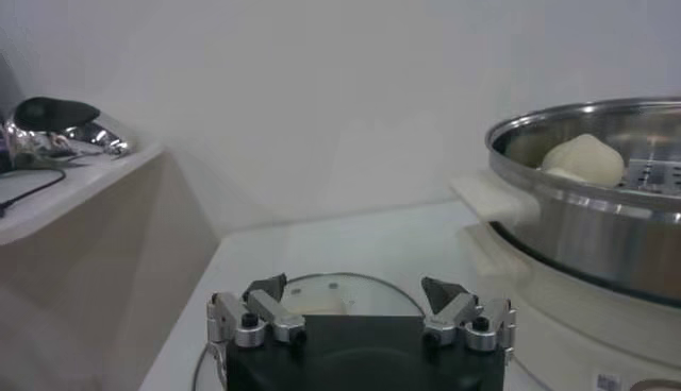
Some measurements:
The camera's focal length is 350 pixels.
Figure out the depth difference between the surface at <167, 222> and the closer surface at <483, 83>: 4.3 in.
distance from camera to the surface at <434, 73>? 24.1 in.
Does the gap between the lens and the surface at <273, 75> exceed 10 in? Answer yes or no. Yes.
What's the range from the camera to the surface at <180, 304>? 31.9 in.
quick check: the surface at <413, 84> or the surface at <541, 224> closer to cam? The surface at <541, 224>.
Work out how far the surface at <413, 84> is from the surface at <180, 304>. 27.6 in.
